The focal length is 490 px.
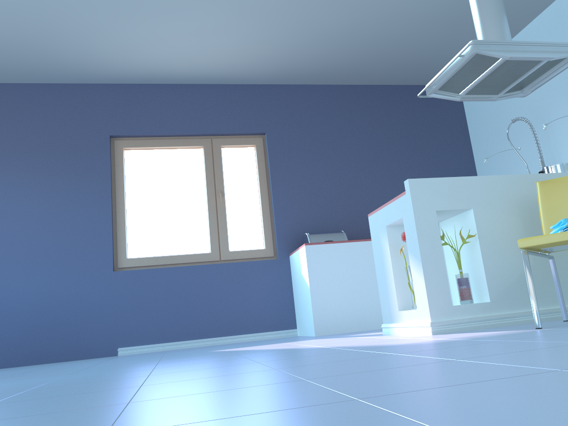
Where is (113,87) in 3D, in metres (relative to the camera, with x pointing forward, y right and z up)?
(4.66, -1.62, 1.19)

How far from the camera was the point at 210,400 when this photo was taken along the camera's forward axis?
964 millimetres

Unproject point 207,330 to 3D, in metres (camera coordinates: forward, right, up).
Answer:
(4.32, -0.67, -1.03)

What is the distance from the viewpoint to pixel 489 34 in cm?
325

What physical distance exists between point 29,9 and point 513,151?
168 inches

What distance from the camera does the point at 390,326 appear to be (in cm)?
286

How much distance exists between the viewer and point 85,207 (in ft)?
14.3

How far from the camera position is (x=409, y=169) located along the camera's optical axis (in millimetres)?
5098

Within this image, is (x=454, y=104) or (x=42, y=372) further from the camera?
(x=454, y=104)

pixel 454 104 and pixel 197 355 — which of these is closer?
pixel 197 355

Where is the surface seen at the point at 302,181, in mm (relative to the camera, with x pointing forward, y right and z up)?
(4831, 177, 313)

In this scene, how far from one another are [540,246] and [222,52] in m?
3.19

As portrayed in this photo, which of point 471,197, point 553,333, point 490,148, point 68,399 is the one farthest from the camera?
point 490,148

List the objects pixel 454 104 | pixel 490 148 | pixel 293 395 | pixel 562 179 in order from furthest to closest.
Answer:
pixel 454 104, pixel 490 148, pixel 562 179, pixel 293 395

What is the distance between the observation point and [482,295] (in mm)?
2573

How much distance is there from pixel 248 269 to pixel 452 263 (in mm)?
2133

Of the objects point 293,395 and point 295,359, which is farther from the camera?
point 295,359

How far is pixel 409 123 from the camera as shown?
5.23 meters

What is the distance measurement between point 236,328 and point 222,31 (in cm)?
254

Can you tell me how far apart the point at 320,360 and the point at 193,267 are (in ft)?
9.69

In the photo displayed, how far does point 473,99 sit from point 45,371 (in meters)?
3.26

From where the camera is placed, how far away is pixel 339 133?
5.04 meters

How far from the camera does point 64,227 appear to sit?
4.28 m
